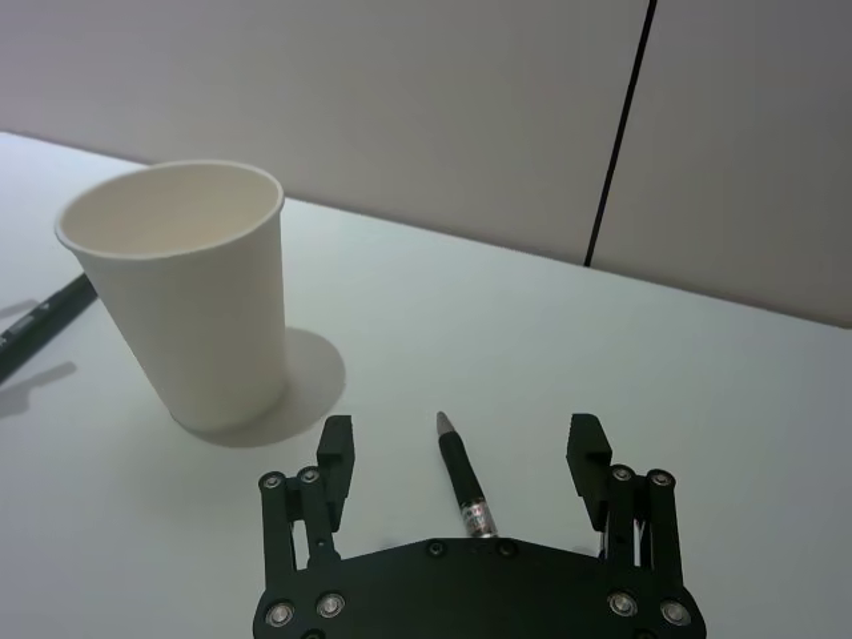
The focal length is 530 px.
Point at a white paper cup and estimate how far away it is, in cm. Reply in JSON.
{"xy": [161, 273], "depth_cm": 19.3}
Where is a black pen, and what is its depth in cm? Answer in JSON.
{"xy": [24, 338], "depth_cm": 29.6}
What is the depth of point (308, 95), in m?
0.417
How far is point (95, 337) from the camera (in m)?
0.319
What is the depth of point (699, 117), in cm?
32.0
